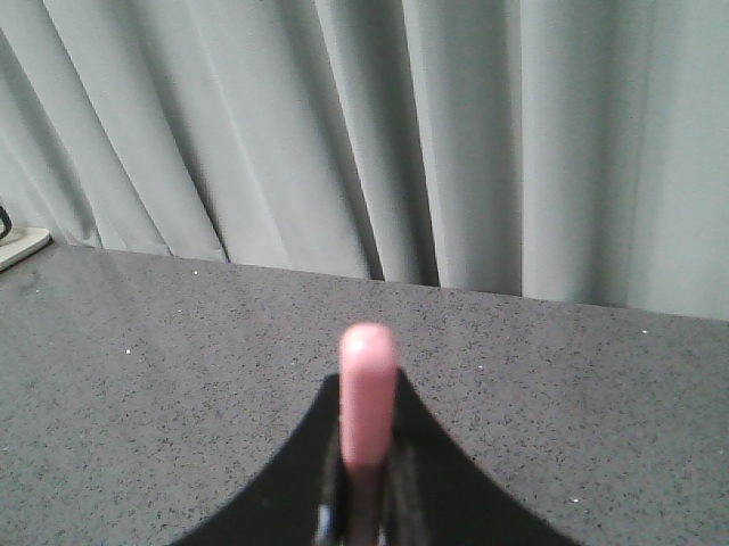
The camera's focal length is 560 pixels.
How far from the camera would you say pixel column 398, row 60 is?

Roughly 49.7 cm.

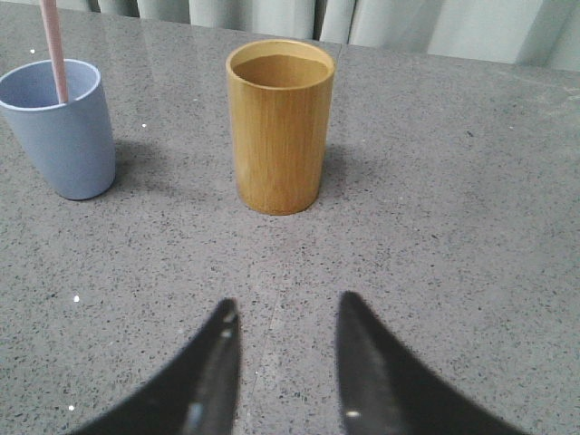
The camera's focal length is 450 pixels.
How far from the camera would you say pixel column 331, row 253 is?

Roughly 37.5 cm.

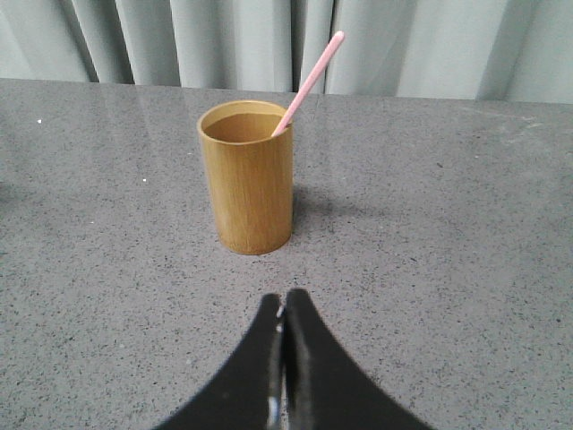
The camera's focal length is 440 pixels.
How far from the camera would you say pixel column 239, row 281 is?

Roughly 40.9 cm.

